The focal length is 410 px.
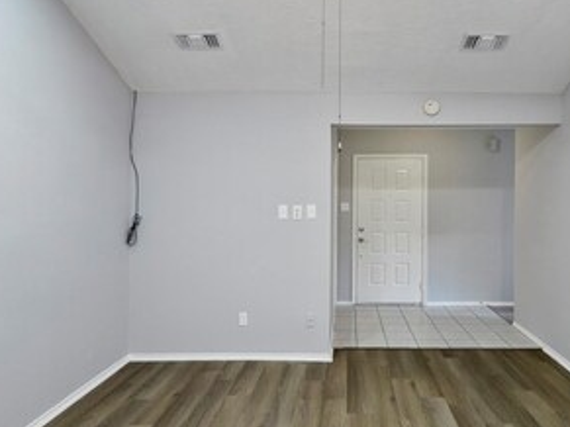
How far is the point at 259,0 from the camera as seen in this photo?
259cm

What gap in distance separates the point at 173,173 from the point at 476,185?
3.84 meters

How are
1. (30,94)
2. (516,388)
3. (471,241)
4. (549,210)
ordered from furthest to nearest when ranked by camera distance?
1. (471,241)
2. (549,210)
3. (516,388)
4. (30,94)

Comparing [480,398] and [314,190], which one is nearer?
[480,398]

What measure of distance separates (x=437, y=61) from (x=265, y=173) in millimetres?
1656

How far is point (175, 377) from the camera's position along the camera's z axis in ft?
11.0

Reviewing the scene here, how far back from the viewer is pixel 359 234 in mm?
5364

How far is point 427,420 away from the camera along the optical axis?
257 cm

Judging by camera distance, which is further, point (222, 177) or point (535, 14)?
point (222, 177)

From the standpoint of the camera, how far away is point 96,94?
3098mm

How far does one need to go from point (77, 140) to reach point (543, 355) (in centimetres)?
412

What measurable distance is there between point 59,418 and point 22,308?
0.79m

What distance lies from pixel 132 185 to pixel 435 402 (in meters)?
2.88

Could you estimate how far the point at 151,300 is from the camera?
3657mm

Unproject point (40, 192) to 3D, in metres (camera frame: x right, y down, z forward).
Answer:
(-1.44, -0.14, 2.60)

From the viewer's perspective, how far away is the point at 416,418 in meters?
2.59

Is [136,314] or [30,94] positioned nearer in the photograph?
[30,94]

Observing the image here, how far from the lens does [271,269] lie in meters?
3.58

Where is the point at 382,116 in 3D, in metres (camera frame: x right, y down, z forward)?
(0.86, -0.84, 3.35)

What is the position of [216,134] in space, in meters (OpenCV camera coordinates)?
(-0.55, -0.71, 3.56)

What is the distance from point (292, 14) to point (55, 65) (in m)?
1.55

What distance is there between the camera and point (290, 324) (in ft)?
11.7

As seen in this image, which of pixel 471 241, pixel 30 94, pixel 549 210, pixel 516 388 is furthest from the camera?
pixel 471 241
